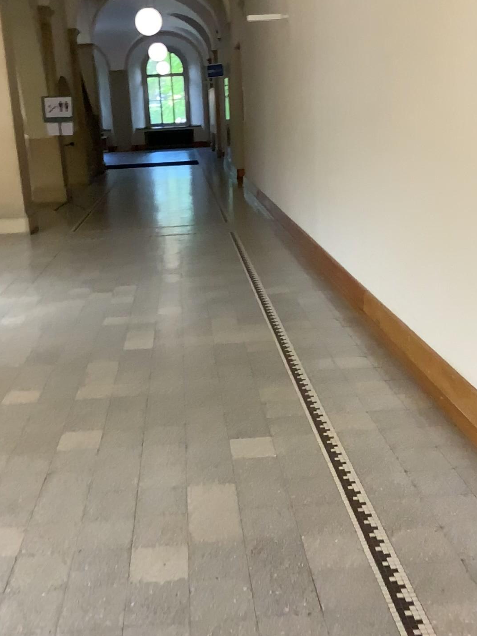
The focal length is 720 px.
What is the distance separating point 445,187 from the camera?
3472mm

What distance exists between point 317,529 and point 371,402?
120cm

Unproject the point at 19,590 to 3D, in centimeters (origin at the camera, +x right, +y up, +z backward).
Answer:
(-71, -88, -232)

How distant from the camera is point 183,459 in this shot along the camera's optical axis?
3.17m

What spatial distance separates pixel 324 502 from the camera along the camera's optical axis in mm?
2779

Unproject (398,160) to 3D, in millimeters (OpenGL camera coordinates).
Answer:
(921, 909, -4155)

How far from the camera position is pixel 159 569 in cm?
240

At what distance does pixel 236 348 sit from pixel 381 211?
4.15 ft

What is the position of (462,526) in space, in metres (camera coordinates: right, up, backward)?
(0.79, -0.74, -2.59)

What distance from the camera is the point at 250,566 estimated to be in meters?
2.41

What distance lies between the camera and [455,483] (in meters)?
2.88

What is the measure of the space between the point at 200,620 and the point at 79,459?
47.5 inches

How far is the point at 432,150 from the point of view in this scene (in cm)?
362

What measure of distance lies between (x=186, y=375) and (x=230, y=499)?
142cm

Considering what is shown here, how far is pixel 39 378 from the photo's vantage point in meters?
4.16

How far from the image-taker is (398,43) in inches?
159
